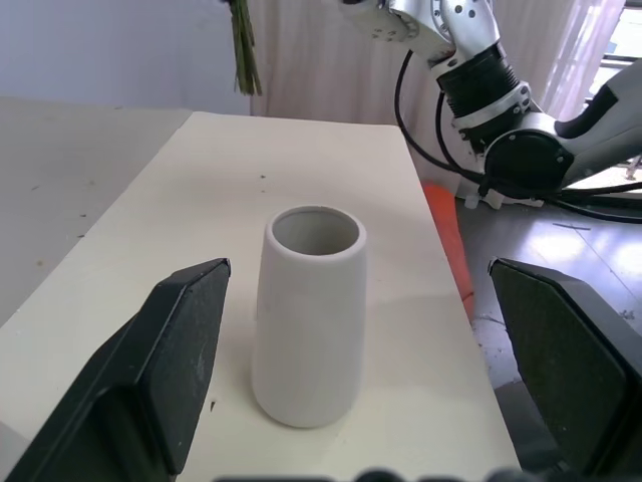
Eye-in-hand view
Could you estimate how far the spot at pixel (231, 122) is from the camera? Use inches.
27.5
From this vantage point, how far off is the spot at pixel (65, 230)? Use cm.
41.4
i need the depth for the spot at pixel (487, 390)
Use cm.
28.9
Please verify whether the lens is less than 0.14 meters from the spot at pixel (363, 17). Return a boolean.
False
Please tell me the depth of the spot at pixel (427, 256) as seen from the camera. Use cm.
41.6
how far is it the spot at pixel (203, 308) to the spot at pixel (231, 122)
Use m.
0.669
